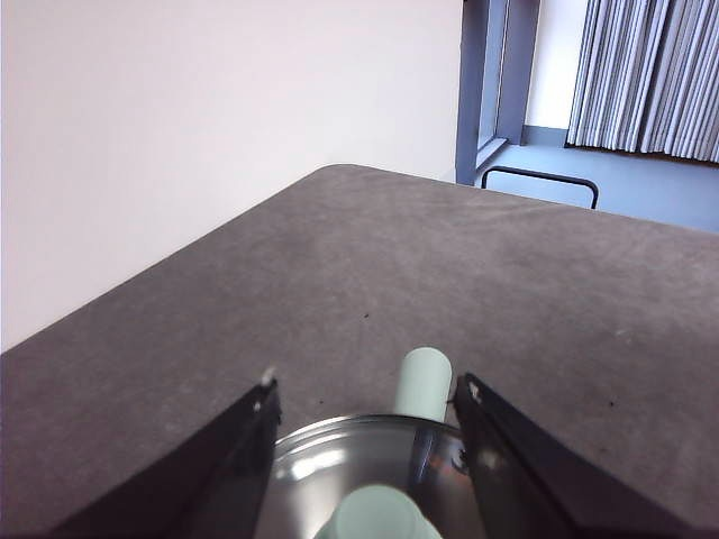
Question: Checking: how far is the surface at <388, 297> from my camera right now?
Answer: 0.581 metres

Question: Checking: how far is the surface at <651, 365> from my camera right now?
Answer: 0.478 metres

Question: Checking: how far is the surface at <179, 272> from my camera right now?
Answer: 0.634 metres

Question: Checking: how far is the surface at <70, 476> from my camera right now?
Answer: 0.390 metres

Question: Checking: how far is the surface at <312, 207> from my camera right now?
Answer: 0.786 metres

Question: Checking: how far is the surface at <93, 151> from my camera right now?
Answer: 0.546 metres

